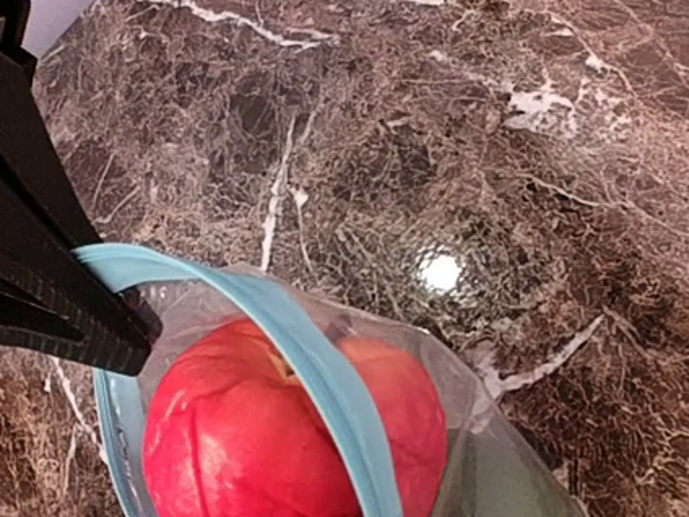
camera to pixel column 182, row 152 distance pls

approximately 30 cm

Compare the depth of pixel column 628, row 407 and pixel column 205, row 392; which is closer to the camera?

pixel column 205, row 392

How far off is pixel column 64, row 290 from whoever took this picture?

approximately 11 cm

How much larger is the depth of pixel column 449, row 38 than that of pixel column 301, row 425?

approximately 16 cm

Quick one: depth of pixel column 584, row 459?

approximately 17 cm

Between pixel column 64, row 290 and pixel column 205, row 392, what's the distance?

approximately 4 cm

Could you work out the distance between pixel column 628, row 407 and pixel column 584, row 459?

approximately 2 cm

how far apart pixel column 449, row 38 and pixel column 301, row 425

approximately 22 cm

